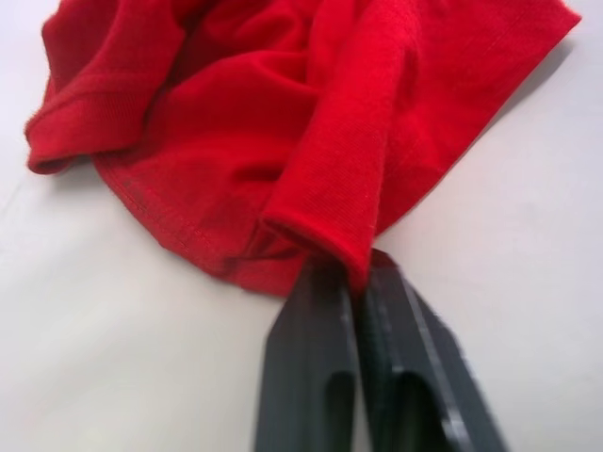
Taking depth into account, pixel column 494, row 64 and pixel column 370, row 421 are 102 millimeters apart.
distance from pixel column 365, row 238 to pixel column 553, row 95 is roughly 82 millimeters
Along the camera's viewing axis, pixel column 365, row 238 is 72 millimeters out.
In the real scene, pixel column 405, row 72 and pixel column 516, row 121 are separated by 35 millimeters, point to point.
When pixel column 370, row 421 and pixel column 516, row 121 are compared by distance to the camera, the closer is pixel column 370, row 421.
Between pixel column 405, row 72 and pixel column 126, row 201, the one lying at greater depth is pixel column 126, row 201.
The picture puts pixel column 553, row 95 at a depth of 107 millimeters.
